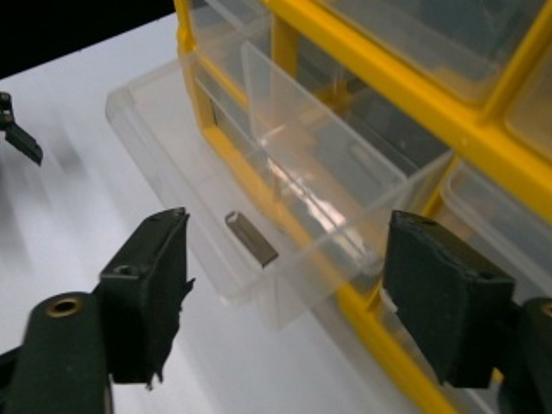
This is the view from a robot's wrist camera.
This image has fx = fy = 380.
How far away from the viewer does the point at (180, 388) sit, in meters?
0.278 m

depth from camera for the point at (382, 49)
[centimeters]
15.5 cm

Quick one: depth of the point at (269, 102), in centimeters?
20.4 cm

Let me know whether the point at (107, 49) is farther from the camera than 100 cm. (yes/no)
No

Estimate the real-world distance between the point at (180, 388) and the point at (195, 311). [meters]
0.060 m

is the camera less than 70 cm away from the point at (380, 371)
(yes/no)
Yes

